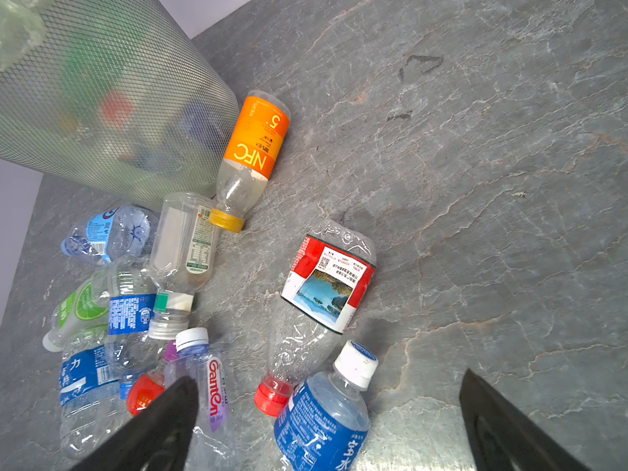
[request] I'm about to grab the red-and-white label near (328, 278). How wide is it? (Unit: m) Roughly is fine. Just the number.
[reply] 0.07
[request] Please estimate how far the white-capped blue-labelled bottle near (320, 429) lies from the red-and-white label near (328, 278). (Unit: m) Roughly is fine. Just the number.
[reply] 0.11
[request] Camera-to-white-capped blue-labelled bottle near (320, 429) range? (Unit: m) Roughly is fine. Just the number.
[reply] 0.20
